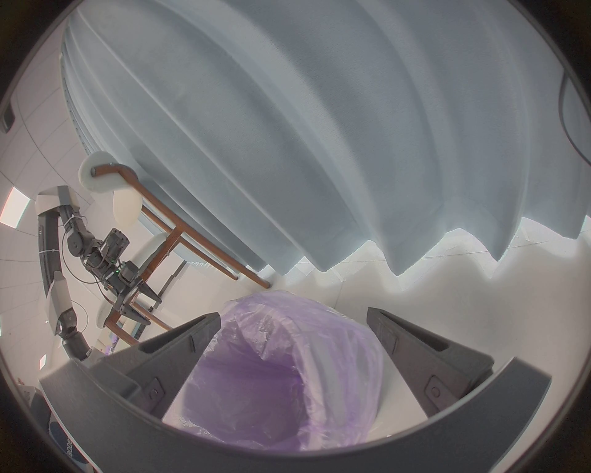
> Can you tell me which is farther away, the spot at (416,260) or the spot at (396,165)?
spot at (416,260)
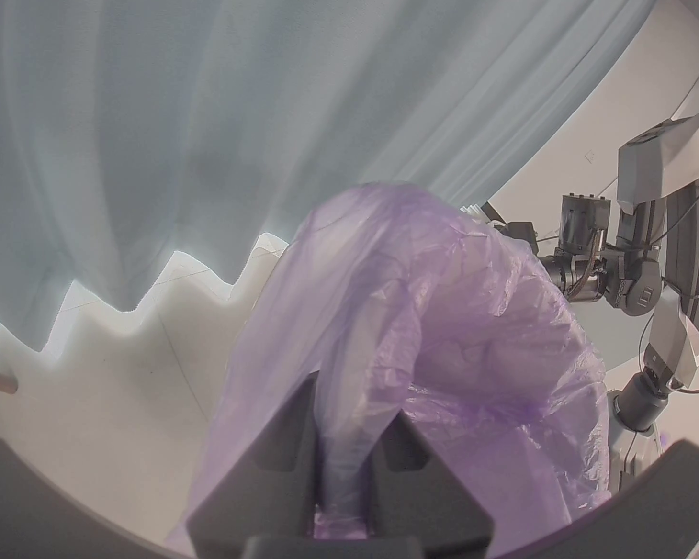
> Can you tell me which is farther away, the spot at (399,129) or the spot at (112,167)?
spot at (399,129)
